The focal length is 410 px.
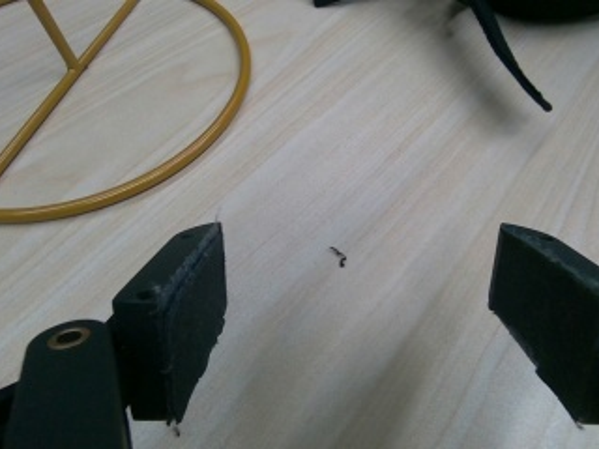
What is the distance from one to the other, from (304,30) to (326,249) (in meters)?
0.13

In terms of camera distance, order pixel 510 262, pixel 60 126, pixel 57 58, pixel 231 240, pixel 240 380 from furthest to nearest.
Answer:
pixel 57 58, pixel 60 126, pixel 231 240, pixel 240 380, pixel 510 262

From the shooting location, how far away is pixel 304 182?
16.0 centimetres

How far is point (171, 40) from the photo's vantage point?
20.7cm

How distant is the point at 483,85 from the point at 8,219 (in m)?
0.20

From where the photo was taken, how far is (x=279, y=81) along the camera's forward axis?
0.622ft

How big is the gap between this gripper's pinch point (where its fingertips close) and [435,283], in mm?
40

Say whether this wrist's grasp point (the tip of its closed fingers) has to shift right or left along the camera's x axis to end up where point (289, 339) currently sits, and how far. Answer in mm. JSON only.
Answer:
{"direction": "left", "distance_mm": 20}

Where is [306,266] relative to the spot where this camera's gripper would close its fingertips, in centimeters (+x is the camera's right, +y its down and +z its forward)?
(-1.4, 0.7, 2.8)

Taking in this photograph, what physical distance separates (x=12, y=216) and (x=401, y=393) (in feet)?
0.48

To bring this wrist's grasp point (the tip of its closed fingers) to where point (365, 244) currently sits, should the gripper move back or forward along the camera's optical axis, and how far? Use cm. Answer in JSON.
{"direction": "forward", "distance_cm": 3.2}

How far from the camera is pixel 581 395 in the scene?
0.07 meters

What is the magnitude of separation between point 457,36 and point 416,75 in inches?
1.58

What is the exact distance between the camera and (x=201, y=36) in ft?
0.68

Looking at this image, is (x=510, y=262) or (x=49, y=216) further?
(x=49, y=216)

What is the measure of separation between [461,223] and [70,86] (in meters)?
0.18

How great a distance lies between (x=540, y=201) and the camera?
15.3 centimetres

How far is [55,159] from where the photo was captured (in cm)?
16.9

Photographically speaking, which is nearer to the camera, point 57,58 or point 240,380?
point 240,380

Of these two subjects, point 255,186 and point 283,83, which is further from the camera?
point 283,83

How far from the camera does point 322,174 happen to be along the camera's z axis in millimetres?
162

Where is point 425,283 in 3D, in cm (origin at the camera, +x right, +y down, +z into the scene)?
(4.3, 2.0, 13.7)

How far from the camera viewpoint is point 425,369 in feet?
0.40

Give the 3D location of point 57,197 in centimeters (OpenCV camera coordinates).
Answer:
(-9.2, -1.0, 15.9)

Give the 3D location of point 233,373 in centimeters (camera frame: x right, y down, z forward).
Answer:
(-2.0, 4.5, 12.4)

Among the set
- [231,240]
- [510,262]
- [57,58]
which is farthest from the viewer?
[57,58]

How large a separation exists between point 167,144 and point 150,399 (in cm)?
12.2
